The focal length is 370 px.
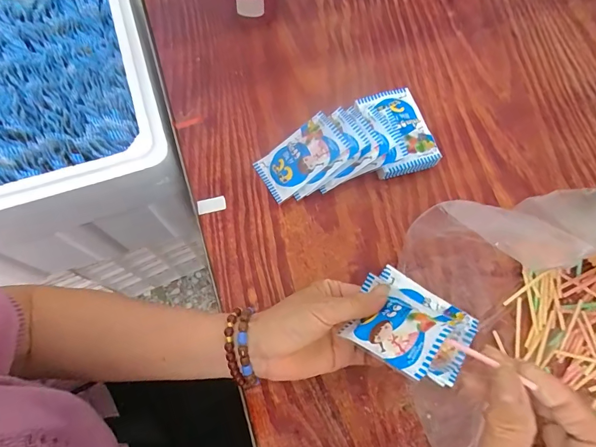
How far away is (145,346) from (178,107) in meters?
0.30

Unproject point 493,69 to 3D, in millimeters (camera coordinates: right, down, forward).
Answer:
(262, -207, 497)

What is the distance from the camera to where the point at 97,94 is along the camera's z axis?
1.599 ft

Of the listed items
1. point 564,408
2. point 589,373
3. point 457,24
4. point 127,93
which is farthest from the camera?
point 457,24

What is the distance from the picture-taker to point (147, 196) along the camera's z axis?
1.579 ft

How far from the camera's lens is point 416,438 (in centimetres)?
34.3

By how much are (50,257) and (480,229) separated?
1.842 feet

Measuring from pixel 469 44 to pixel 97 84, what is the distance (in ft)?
1.67

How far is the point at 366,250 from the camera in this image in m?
0.41

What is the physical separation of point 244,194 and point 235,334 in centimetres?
18.2

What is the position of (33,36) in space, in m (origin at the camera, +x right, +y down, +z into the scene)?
(-0.390, -0.276, 0.545)

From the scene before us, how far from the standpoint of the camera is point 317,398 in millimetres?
356

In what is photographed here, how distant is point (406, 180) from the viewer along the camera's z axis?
0.44 metres

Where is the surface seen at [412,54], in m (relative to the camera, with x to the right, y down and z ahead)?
(0.157, -0.231, 0.505)

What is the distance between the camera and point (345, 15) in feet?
1.74

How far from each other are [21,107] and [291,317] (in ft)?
1.52

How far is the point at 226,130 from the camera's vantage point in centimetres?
46.7

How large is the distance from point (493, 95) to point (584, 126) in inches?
4.52

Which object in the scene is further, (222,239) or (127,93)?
(127,93)

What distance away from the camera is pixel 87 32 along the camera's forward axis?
53.8cm

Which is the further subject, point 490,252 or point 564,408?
point 490,252

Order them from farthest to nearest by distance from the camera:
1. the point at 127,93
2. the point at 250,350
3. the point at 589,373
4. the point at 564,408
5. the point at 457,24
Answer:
1. the point at 457,24
2. the point at 127,93
3. the point at 589,373
4. the point at 250,350
5. the point at 564,408

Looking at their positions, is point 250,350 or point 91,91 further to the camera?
point 91,91
